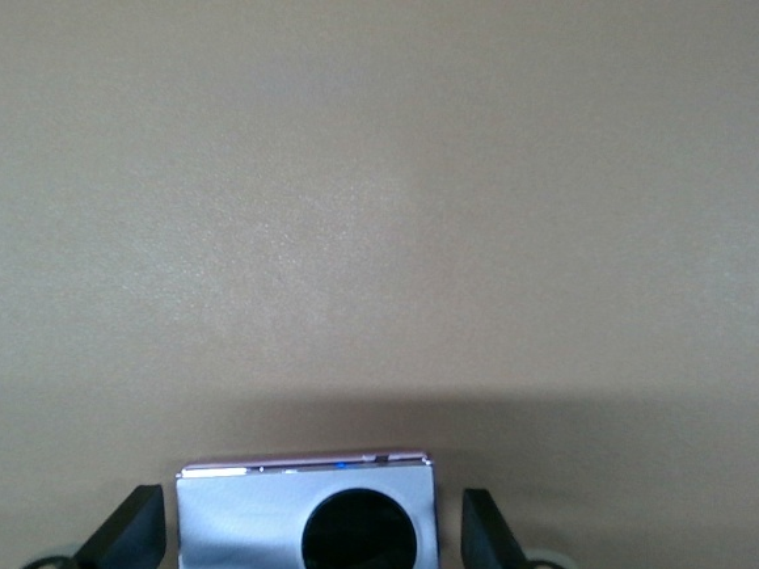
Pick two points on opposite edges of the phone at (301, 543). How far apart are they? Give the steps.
Physical span ≈ 7.4 cm
Edges: (179, 549), (437, 538)
Apparent span = sqrt((437 - 179)^2 + (549 - 538)^2) = 258 px
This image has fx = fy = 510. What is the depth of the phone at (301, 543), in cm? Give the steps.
Depth = focal length * physical span / apparent span = 510 * 7.4 / 258 = 14.6 cm
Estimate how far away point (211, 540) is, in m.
0.14
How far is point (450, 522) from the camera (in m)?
0.16
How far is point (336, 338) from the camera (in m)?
0.16
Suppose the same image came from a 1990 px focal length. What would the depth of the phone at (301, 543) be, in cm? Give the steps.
Depth = focal length * physical span / apparent span = 1990 * 7.4 / 258 = 57.1 cm
